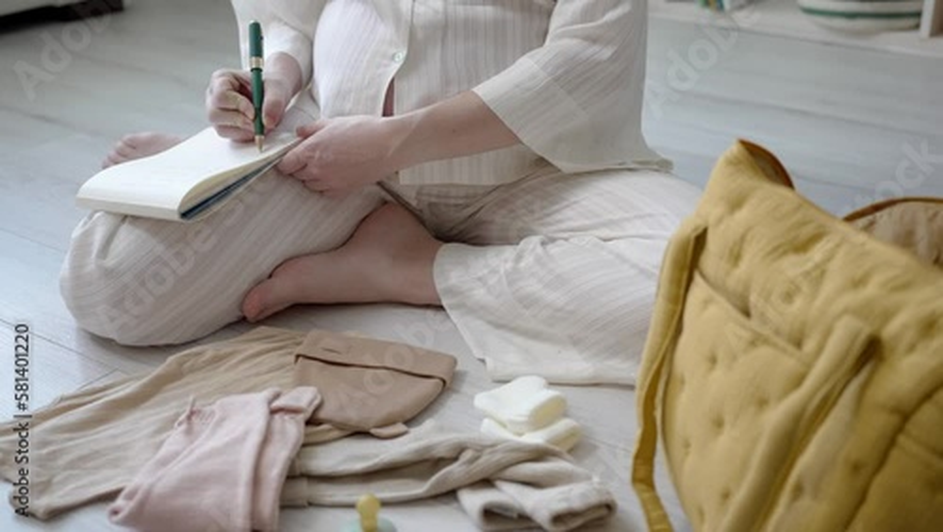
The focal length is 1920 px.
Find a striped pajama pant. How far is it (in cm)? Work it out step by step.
Location: (485, 278)
Endpoints: (66, 266), (661, 261)
Span in pixels = sqrt((661 - 66)^2 + (266 - 261)^2) = 595 px
True span: about 55.2 cm
Depth = focal length * true span / span in pixels = 1920 * 55.2 / 595 = 178.1 cm
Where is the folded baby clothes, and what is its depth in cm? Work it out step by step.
Location: (370, 382)
Endpoints: (295, 374), (447, 385)
Span in pixels = sqrt((447 - 295)^2 + (385 - 374)^2) = 152 px
True span: about 13.6 cm
Depth = focal length * true span / span in pixels = 1920 * 13.6 / 152 = 171.8 cm
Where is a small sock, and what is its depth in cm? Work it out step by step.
Location: (544, 434)
Endpoints: (481, 429), (581, 436)
Span in pixels = sqrt((581 - 481)^2 + (436 - 429)^2) = 100 px
True span: about 8.5 cm
Depth = focal length * true span / span in pixels = 1920 * 8.5 / 100 = 163.2 cm
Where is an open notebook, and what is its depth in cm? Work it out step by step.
Location: (183, 178)
Endpoints: (78, 204), (298, 140)
Span in pixels = sqrt((298 - 78)^2 + (204 - 140)^2) = 229 px
True span: about 21.2 cm
Depth = focal length * true span / span in pixels = 1920 * 21.2 / 229 = 177.7 cm
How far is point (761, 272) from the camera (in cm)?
135.4
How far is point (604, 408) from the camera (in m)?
1.69
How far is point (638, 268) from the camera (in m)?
1.73
